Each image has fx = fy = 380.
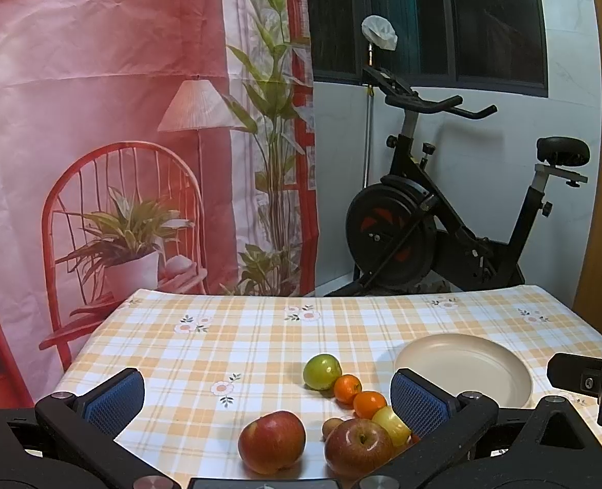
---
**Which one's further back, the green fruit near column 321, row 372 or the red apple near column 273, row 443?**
the green fruit

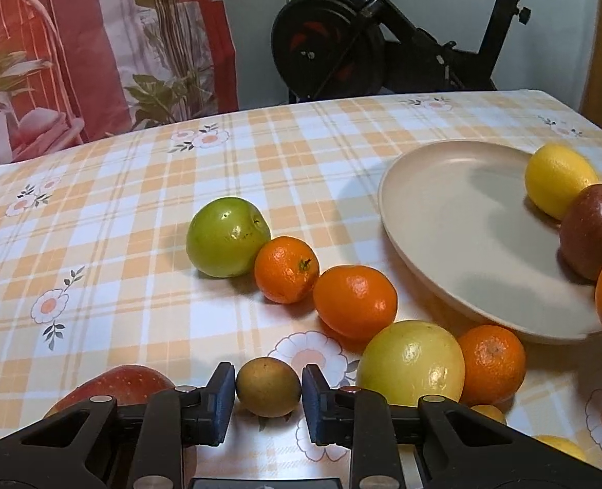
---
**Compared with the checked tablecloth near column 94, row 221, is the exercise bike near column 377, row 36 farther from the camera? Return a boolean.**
true

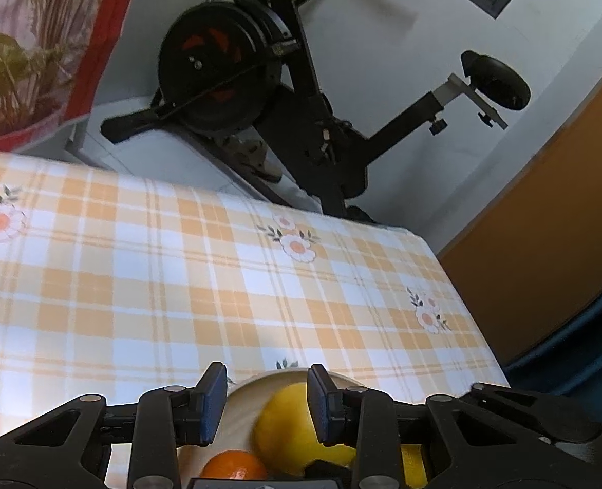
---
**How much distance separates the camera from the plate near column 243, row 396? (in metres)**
approximately 0.203 metres

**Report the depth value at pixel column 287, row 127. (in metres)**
approximately 1.138 metres

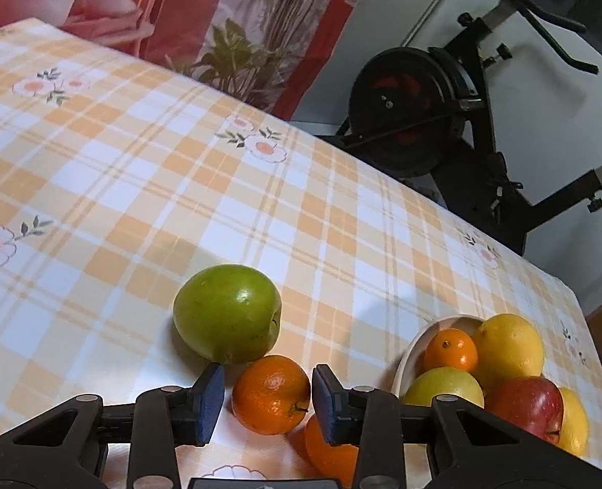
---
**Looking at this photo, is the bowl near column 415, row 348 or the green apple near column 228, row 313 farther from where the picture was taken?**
the bowl

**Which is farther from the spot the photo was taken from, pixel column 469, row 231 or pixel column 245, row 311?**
pixel column 469, row 231

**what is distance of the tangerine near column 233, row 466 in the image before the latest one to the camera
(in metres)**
approximately 0.159 metres

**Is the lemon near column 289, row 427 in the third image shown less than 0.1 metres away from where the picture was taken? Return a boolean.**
false

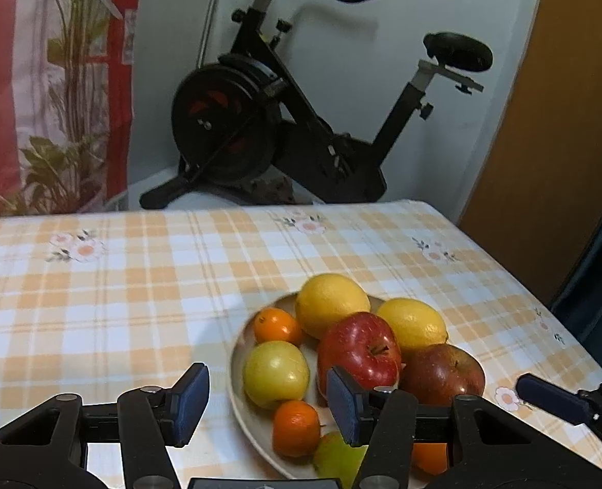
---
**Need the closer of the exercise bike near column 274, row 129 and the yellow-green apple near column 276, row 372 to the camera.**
the yellow-green apple

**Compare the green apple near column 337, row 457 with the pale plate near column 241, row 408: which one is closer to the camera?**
the green apple

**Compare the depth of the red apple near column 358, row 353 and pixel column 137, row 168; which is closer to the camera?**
the red apple near column 358, row 353

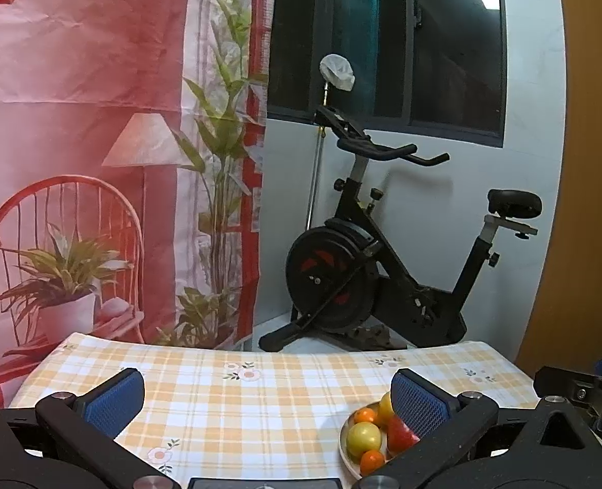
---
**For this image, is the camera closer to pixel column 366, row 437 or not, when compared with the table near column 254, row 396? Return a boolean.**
true

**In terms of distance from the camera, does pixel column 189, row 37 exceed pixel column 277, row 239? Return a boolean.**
false

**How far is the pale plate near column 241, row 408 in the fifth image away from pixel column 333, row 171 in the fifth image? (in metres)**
approximately 1.045 metres

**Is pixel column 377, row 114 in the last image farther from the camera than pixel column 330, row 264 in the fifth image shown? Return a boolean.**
true

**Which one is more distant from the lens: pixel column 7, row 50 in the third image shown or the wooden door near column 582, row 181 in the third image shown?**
the wooden door near column 582, row 181 in the third image shown

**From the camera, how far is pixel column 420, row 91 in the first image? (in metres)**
approximately 1.669 metres

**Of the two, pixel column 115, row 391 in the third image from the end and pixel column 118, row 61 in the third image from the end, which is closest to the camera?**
pixel column 115, row 391 in the third image from the end

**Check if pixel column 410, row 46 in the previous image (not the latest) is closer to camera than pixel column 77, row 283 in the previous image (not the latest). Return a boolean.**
false

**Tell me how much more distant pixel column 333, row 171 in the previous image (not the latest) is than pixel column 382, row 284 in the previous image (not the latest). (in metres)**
approximately 0.795 metres

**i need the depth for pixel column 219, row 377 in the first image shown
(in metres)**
approximately 0.485 metres

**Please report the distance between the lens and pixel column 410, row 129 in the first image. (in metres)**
approximately 1.456 metres

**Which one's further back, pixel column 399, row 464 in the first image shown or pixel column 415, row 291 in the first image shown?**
pixel column 415, row 291 in the first image shown

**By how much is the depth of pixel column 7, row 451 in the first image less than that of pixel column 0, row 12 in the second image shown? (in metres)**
0.310 metres

